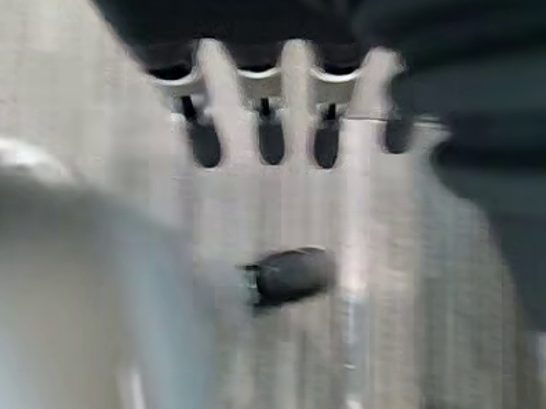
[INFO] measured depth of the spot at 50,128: 0.590 meters.
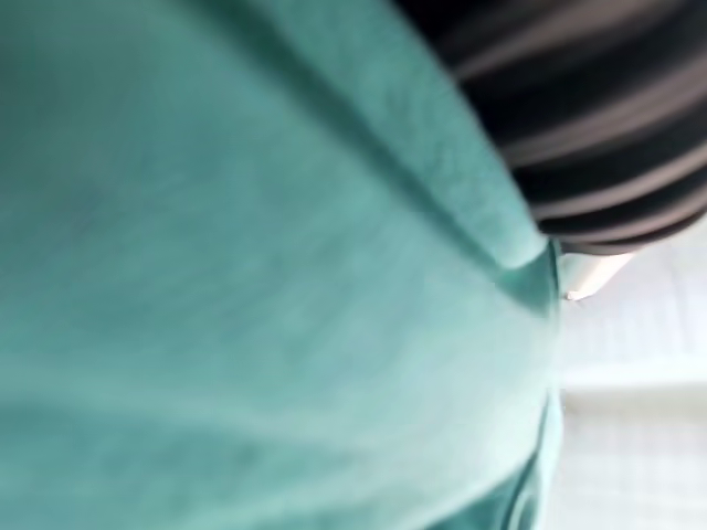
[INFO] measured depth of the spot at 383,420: 0.089 meters.
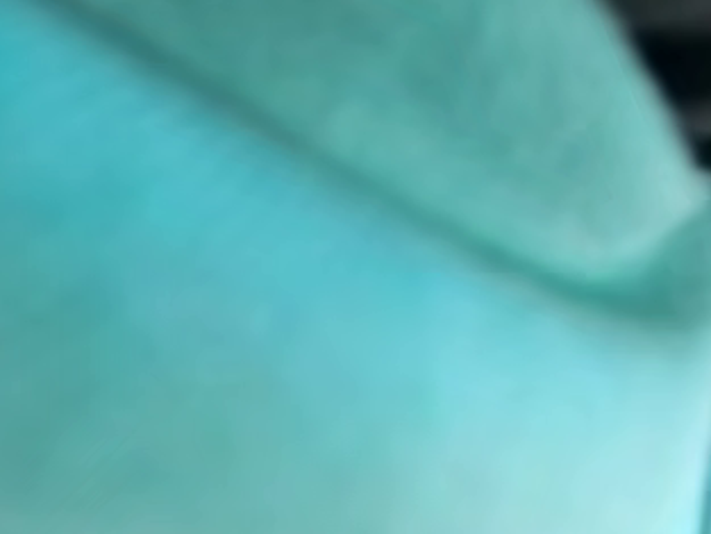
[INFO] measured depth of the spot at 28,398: 0.062 meters.
